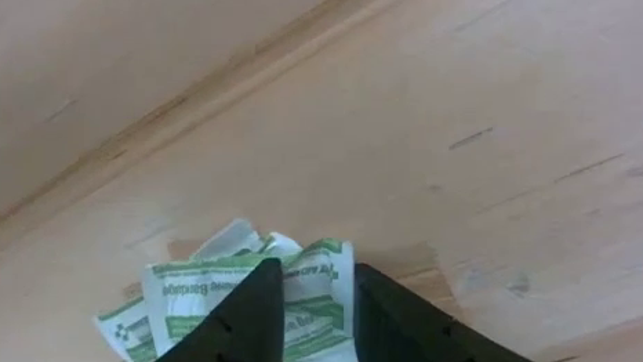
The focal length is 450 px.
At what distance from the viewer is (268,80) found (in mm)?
102

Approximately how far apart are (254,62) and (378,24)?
2.8cm

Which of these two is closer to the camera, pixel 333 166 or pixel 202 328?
pixel 202 328

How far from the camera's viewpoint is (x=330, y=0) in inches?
3.82

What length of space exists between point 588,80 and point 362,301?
66 millimetres

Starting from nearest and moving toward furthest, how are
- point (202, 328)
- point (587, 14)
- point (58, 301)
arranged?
point (202, 328) → point (587, 14) → point (58, 301)

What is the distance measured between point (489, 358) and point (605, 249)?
6.3cm

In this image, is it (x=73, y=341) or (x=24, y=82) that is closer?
(x=24, y=82)

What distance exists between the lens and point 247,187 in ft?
0.36

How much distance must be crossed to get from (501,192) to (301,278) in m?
0.05

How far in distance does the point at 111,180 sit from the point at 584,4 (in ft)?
0.37

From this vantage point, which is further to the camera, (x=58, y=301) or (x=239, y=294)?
(x=58, y=301)

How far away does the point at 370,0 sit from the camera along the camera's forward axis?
0.10 m

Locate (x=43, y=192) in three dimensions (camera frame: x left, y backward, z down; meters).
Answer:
(0.074, -0.112, 0.003)

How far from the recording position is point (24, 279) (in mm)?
120

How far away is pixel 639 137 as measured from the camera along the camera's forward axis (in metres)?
0.10

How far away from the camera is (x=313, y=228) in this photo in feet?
0.36

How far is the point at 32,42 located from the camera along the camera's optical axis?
0.334 ft

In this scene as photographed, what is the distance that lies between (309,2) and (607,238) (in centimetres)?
8.7

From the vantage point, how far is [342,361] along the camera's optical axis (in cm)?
12.1

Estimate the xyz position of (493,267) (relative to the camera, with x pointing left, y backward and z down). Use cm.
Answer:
(-4.2, -11.2, 2.1)

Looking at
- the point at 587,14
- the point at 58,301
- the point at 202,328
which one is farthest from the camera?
the point at 58,301

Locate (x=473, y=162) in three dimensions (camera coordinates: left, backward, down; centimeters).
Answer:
(-3.4, -10.5, -0.4)
